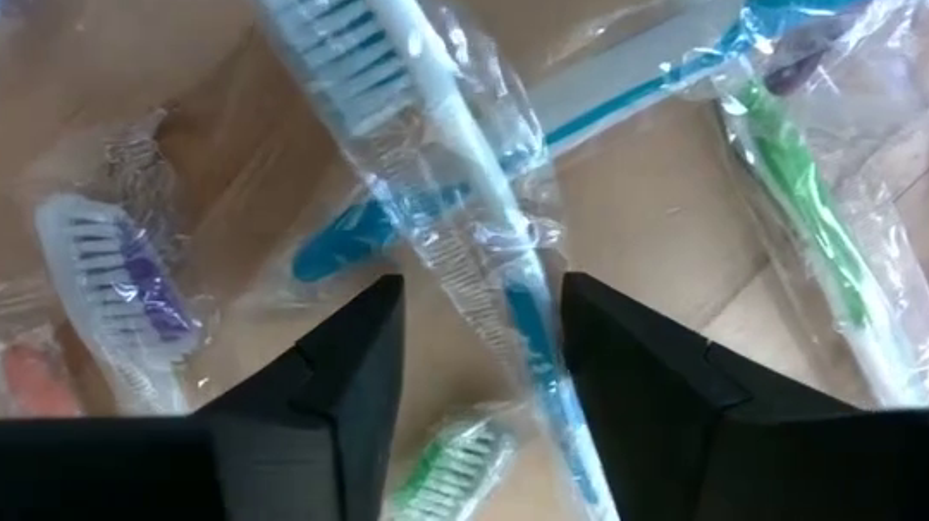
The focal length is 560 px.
The horizontal and vertical correction to target the blue-handled toothbrush at pixel (420, 134) is 0.014 m left and 0.037 m up.
From where the picture was taken, the blue-handled toothbrush at pixel (420, 134) is about 0.080 m away.
